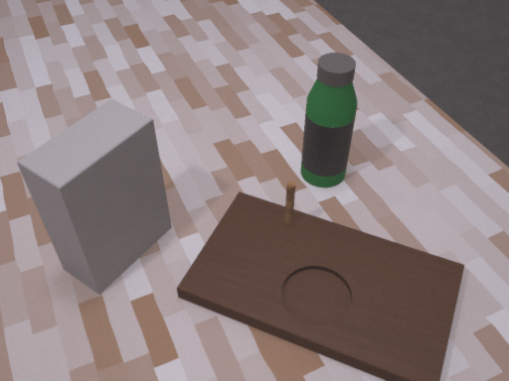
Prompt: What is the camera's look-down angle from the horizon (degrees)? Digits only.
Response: 46

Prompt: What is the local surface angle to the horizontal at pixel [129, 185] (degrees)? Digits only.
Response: 90

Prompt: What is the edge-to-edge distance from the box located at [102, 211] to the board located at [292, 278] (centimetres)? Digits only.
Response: 4.0

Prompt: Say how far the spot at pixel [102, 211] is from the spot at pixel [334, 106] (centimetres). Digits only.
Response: 19.9

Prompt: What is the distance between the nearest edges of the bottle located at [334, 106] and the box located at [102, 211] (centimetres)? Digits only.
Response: 13.3

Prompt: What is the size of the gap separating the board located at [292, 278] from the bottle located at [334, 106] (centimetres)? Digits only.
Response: 4.6

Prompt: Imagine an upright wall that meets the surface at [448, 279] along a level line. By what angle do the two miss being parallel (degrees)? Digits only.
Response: 90

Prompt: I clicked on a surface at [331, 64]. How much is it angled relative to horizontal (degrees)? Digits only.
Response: 0

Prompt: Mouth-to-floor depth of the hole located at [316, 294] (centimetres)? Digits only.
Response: 0.5

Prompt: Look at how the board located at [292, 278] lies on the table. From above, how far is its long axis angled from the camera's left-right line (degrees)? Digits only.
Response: 24

